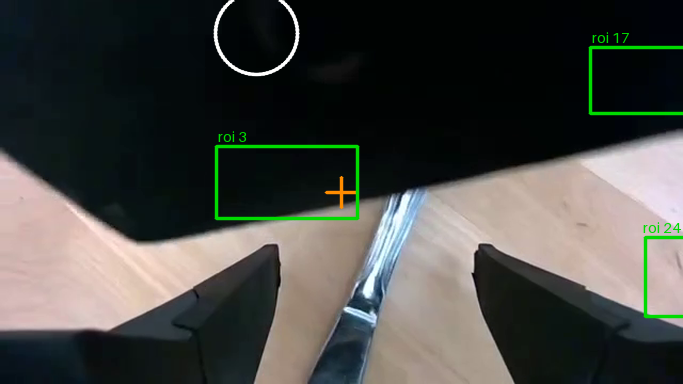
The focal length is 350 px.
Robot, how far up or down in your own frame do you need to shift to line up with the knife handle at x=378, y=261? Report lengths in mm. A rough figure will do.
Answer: Down 8 mm.
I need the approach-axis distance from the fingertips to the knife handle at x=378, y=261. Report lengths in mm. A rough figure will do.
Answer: 6 mm.
